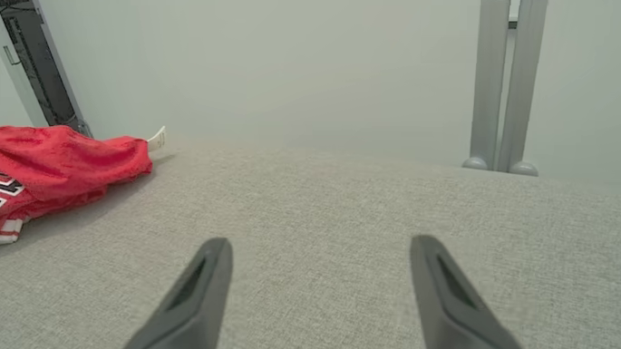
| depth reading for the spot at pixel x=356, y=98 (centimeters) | 75.6 |
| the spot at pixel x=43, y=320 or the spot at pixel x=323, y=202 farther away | spot at pixel x=323, y=202 |
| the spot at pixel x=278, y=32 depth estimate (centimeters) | 77.4 |
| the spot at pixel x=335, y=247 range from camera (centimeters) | 30.1 |
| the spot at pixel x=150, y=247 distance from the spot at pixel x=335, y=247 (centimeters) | 14.0 |
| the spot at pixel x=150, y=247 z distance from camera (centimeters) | 33.0 |
